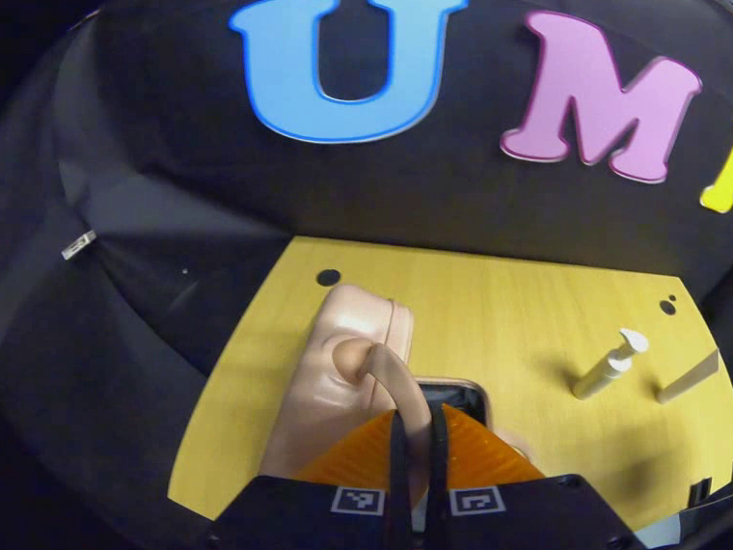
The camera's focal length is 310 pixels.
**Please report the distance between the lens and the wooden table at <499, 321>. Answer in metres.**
0.571 metres.

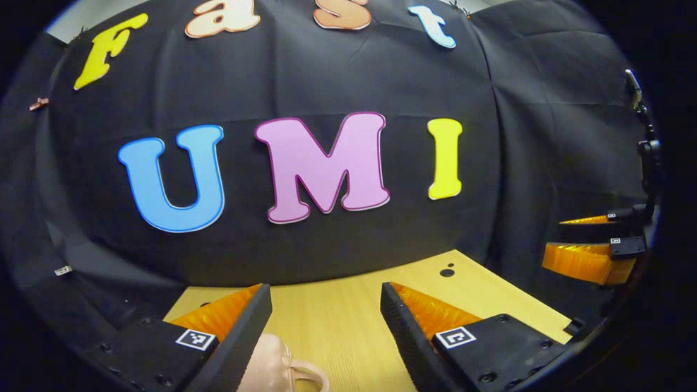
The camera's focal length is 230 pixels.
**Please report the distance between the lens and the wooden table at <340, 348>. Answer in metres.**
0.468 metres.

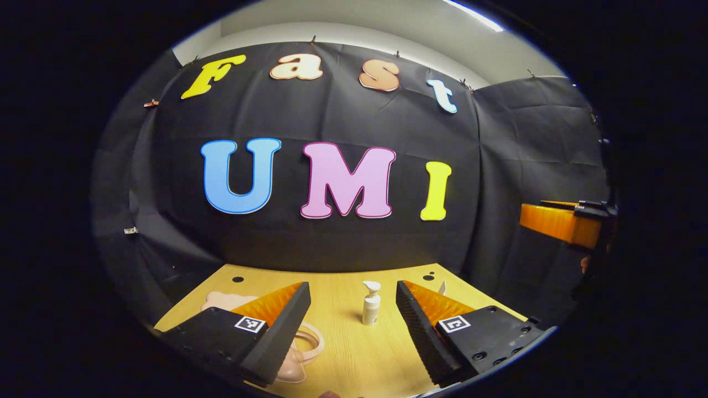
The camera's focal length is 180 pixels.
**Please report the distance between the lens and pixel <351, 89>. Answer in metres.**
0.639 metres.

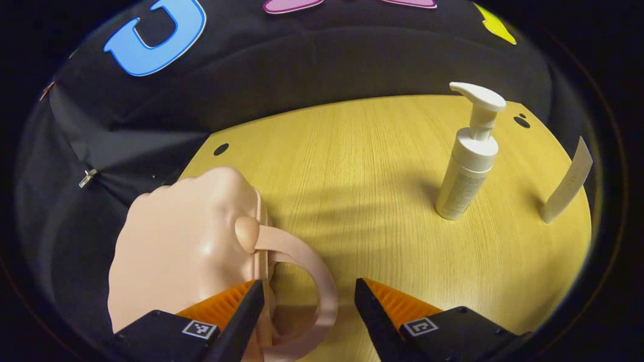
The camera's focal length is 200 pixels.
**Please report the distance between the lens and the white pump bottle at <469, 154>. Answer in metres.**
0.148 metres.

